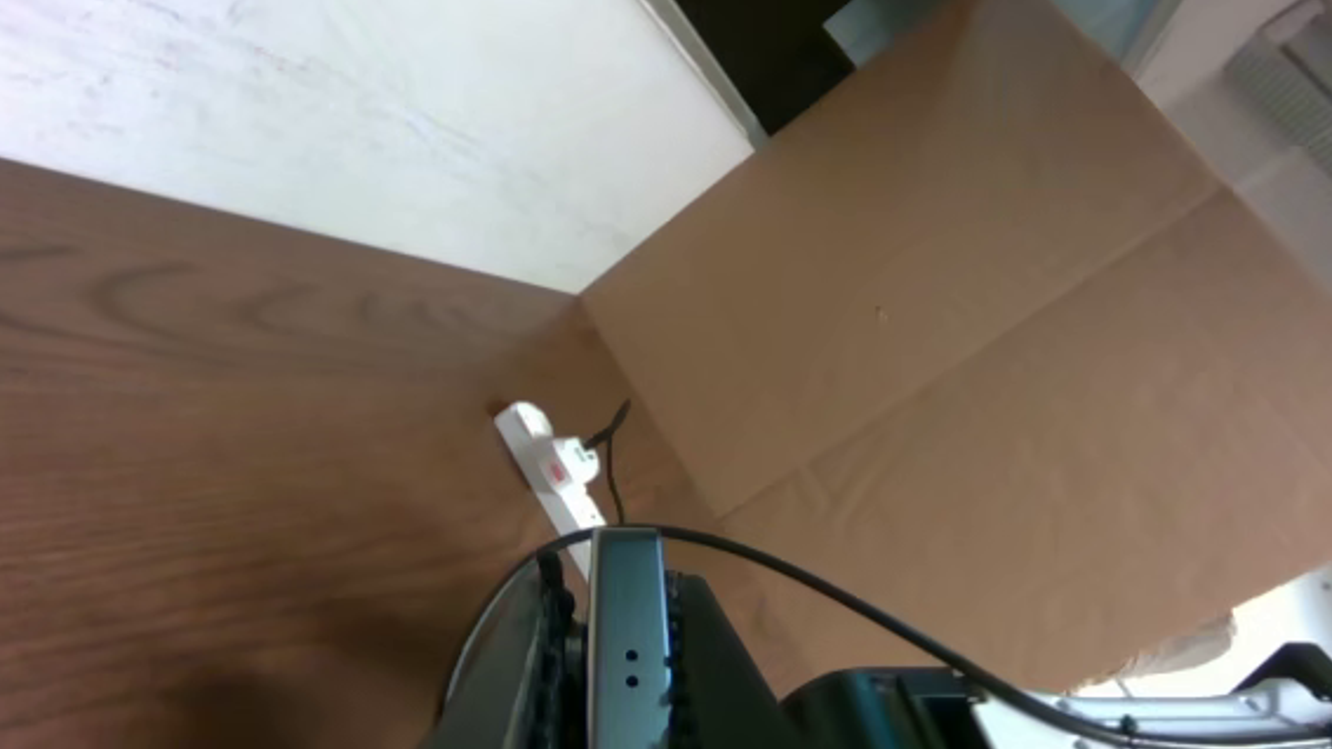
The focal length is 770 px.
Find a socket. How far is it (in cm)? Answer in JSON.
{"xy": [549, 460], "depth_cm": 74.4}
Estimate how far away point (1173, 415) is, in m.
0.89
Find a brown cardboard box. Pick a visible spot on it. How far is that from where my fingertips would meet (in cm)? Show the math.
Where the fingertips would meet: at (628, 615), depth ≈ 9.5 cm
Brown cardboard box: at (984, 323), depth ≈ 97.2 cm
Ahead = object depth - fingertip depth = 97.2 - 9.5 = 87.7 cm
Right of the fingertips ≈ 44.5 cm
Down from the fingertips ≈ -6.1 cm
Straight-line distance = sqrt(ahead^2 + right^2 + down^2) = sqrt(87.7^2 + 44.5^2 + (-6.1)^2) = 98.5 cm
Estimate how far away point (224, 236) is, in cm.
60.5
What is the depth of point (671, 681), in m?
0.08
